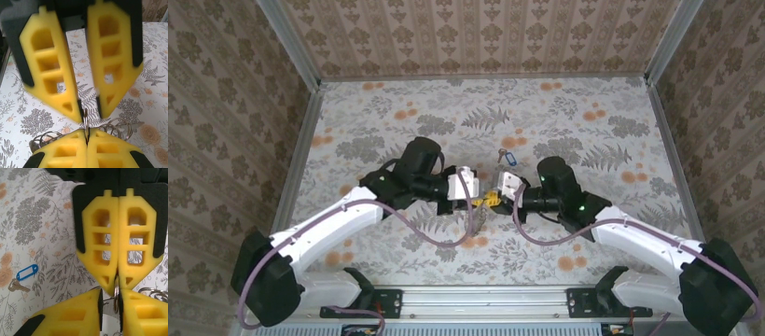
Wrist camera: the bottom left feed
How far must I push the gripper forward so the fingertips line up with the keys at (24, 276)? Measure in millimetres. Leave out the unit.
189
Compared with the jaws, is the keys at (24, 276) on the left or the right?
left
